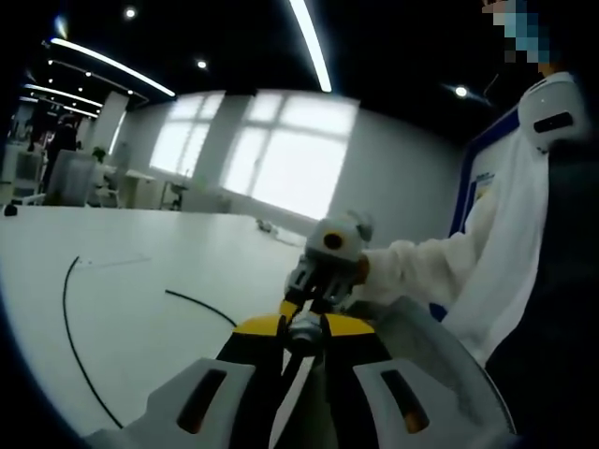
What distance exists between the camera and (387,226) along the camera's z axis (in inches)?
87.62

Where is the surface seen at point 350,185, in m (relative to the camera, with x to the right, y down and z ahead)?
(0.586, -0.486, 2.323)

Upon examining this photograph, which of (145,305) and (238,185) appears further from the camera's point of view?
(238,185)

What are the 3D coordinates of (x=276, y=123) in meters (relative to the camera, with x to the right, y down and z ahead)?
(-0.362, -1.458, 2.533)

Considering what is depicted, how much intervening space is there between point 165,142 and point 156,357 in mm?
4150

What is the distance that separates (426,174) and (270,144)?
2.114 meters

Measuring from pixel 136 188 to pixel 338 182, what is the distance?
3000mm

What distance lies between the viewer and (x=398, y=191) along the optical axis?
217.9cm

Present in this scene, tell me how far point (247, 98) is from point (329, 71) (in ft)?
4.464

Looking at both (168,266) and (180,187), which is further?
(180,187)

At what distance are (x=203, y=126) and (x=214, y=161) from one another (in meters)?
0.771

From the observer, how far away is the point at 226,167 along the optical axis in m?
2.700

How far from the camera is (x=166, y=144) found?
297.4 cm

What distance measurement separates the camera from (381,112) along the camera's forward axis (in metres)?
2.175

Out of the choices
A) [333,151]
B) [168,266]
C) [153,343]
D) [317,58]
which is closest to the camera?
[153,343]

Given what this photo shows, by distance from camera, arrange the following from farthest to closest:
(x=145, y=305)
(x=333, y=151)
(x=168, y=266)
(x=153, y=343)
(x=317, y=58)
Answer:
(x=333, y=151)
(x=317, y=58)
(x=168, y=266)
(x=145, y=305)
(x=153, y=343)

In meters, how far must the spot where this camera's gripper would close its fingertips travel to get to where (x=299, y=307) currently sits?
0.113

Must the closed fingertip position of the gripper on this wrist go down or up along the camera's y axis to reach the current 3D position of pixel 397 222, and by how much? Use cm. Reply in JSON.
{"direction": "up", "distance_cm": 10.2}

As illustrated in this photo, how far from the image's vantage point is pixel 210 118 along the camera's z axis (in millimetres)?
2743

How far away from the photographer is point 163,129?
299.5 centimetres

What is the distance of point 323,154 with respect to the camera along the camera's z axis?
2413 millimetres

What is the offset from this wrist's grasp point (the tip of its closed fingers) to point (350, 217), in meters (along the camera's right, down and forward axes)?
(0.062, -0.070, 0.148)

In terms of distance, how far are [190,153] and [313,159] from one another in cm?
211.3

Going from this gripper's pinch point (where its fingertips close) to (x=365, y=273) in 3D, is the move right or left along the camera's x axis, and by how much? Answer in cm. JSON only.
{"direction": "right", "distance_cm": 10.9}

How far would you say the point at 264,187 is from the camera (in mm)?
2611

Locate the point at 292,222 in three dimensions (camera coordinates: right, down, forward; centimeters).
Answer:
(-12.2, -4.6, 251.8)
